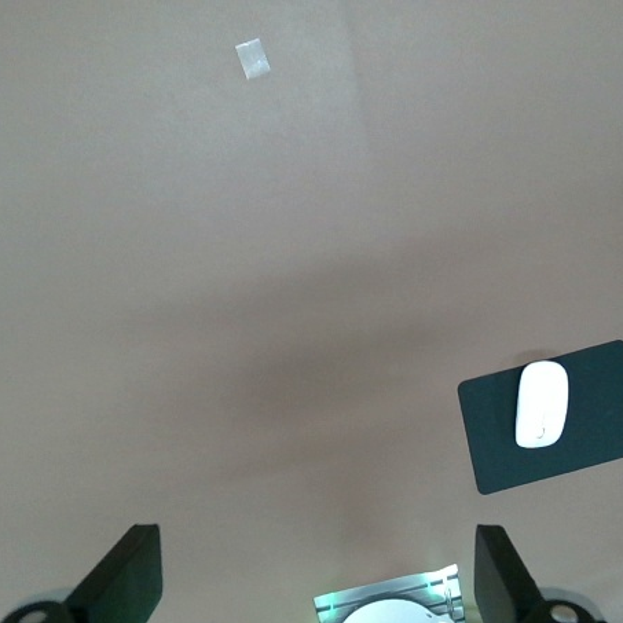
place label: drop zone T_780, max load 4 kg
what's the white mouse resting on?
it's on a dark mouse pad.
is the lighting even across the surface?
no, there's a soft darker shadow across the middle and brighter patches around it.
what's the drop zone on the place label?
T_780
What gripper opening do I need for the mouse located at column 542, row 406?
About 5.8 centimeters
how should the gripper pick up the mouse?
grip it gently across its narrow sides
